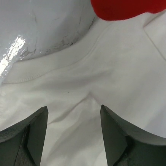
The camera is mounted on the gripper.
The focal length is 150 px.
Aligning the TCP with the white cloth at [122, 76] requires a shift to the right.
